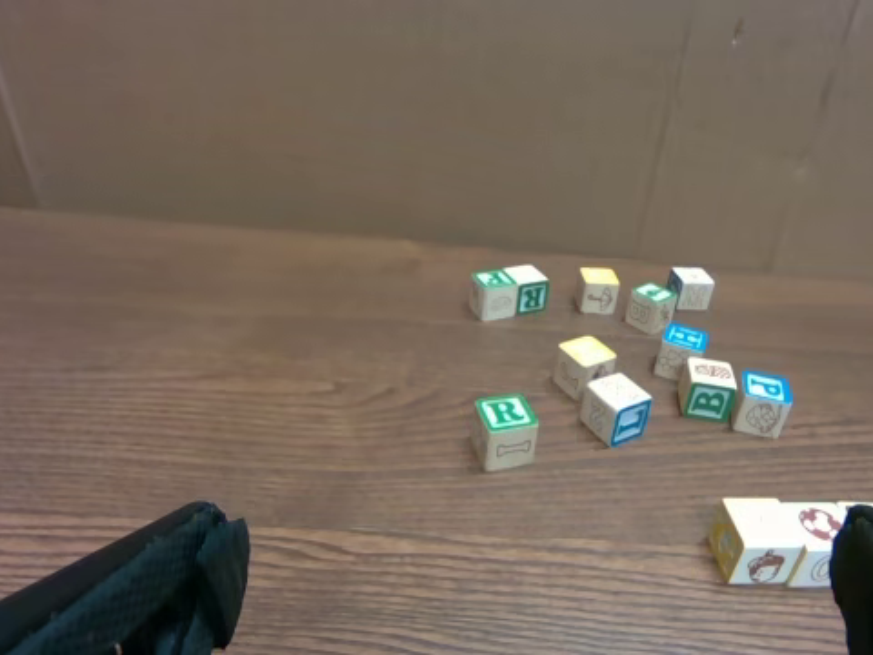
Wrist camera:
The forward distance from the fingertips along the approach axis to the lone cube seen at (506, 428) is 19.7 centimetres.
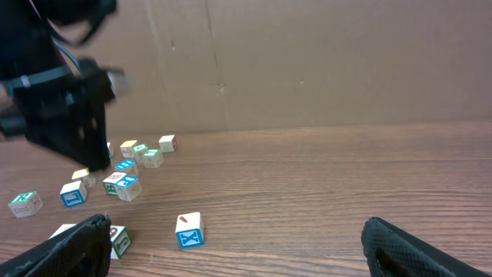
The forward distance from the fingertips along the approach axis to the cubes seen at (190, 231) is 16.4 centimetres.
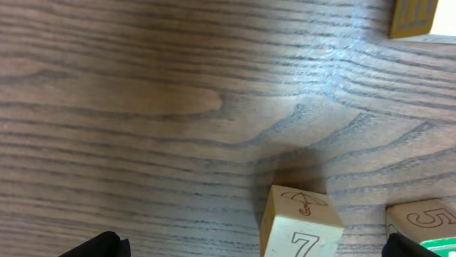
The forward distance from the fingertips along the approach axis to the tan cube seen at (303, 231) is 1.7 centimetres.
